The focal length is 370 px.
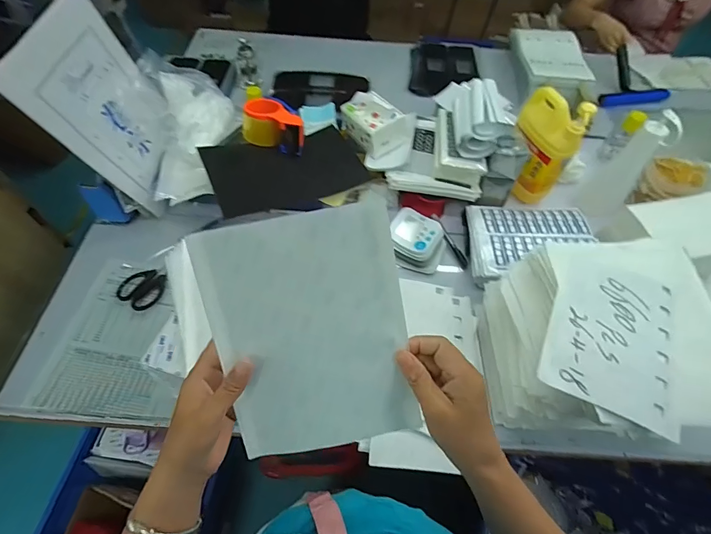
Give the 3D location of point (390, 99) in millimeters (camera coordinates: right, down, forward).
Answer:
(100, -483, 1079)

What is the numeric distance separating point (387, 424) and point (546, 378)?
251 mm

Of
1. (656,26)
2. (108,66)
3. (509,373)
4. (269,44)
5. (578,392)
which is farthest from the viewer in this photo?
(656,26)

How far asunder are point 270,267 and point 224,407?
132 mm

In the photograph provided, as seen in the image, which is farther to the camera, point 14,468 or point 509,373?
point 14,468

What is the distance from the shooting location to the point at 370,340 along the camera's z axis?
350 millimetres

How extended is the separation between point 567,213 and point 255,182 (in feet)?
2.207

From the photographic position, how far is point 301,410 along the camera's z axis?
1.195 ft

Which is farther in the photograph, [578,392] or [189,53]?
[189,53]

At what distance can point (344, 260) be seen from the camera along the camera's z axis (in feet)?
1.072

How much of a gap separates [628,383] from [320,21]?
1.441 meters

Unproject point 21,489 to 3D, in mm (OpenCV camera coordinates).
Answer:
(-1260, 838, 1410)

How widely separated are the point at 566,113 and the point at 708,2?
1.030 meters

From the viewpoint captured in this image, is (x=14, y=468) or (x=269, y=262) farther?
(x=14, y=468)

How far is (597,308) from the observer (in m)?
0.530

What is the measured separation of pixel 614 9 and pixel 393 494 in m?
1.831

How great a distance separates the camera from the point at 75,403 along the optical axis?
0.598 m

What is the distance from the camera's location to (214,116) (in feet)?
2.643

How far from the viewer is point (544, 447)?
0.606 metres

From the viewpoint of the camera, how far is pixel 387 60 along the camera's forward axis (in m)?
1.135

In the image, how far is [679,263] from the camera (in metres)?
0.605

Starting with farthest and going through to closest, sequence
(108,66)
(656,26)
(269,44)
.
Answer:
(656,26), (269,44), (108,66)

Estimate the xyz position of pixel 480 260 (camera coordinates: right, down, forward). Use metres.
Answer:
(0.244, -0.012, 0.730)
